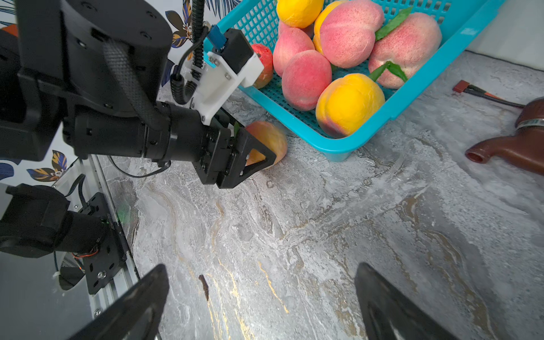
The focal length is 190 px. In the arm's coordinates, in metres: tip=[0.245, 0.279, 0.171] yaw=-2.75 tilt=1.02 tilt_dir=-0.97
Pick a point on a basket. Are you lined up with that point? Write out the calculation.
Basket: at (261, 29)
Where the gripper would land if lowered vertically: (307, 281)
Error right in the picture ≈ -0.043 m
Error up in the picture ≈ 0.432 m
Picture right, in the arm's axes = (cos(yaw), sin(yaw)) = (cos(-2.75), sin(-2.75)) = (-0.924, -0.382)
Picture up, in the arm's axes = (-sin(yaw), cos(yaw)) = (0.382, -0.924)
Move = error right * picture right + error up * picture up = -0.043 * (-0.924, -0.382) + 0.432 * (0.382, -0.924) = (0.205, -0.383) m
Goal = tip + move = (0.245, 0.279) + (0.205, -0.383) = (0.450, -0.104) m
Distance to move = sqrt(0.205^2 + (-0.383)^2) = 0.434 m
Lined up (within 0.02 m)? 0.434 >= 0.02, so no
